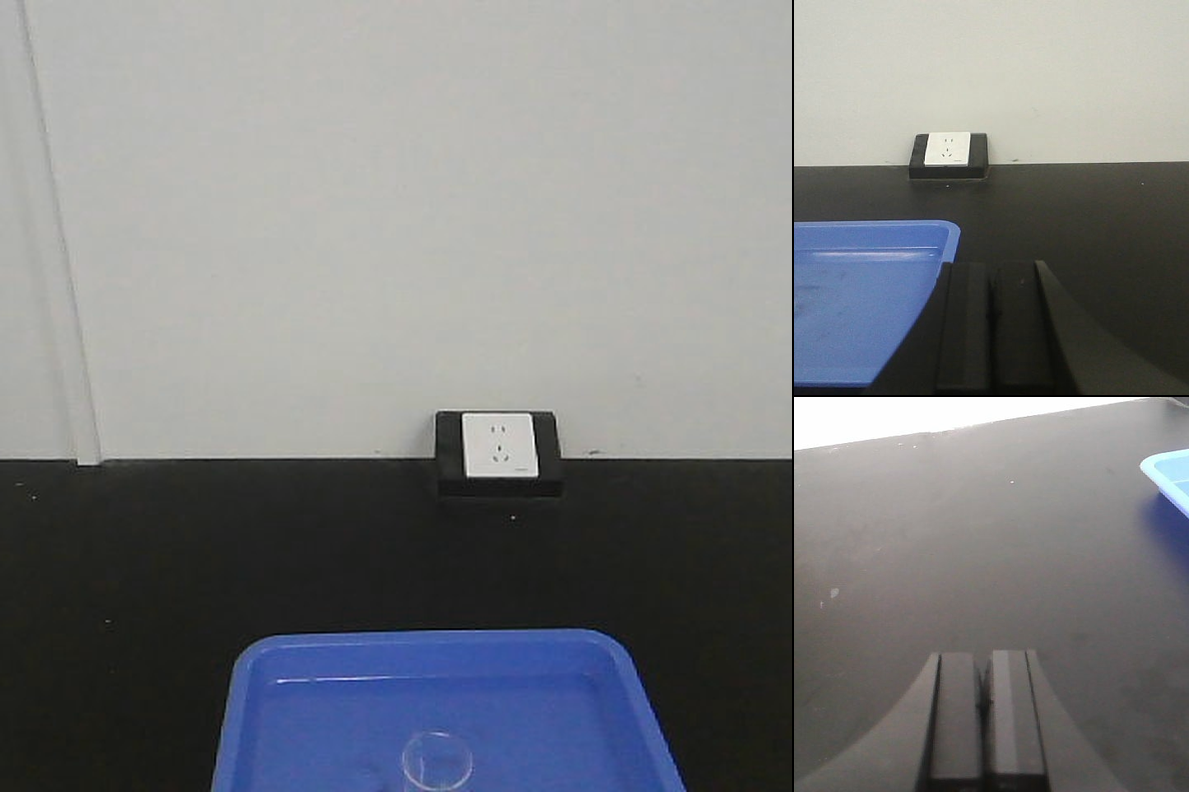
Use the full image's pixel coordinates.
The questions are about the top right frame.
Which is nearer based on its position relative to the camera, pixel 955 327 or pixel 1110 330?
pixel 955 327

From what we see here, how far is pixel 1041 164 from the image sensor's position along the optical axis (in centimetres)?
84.2

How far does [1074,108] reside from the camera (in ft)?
2.644

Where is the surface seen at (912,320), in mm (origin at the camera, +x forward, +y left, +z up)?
(397, 76, -118)

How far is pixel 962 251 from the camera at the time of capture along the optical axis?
1.686 ft

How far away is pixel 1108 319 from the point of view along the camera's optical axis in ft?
1.271

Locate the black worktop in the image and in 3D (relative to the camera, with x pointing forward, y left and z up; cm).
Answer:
(1124, 223), at (57.0, -18.4, -3.6)

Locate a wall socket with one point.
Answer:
(949, 150)

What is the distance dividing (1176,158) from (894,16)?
0.620 m

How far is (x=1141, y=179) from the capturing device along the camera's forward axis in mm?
730

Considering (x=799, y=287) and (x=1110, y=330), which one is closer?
(x=1110, y=330)

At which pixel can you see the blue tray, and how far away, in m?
(878, 248), 0.525 m

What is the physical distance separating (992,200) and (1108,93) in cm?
33.2

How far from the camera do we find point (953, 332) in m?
0.086

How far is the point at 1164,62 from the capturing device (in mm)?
763

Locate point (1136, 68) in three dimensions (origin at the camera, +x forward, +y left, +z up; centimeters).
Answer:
(77.1, -27.5, 24.5)

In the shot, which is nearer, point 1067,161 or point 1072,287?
point 1072,287

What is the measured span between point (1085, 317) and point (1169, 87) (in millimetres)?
795

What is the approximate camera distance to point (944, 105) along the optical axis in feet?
2.699
